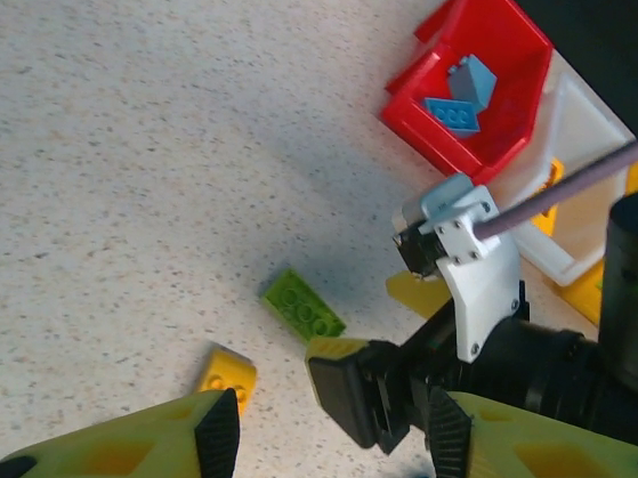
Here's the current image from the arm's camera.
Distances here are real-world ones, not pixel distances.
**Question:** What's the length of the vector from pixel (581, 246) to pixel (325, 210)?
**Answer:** 28.2cm

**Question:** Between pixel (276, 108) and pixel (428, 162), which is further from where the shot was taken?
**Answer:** Pixel (428, 162)

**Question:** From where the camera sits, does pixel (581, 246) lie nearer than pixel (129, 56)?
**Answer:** No

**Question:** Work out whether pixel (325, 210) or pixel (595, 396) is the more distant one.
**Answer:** Pixel (325, 210)

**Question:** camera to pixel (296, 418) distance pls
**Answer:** 31.0cm

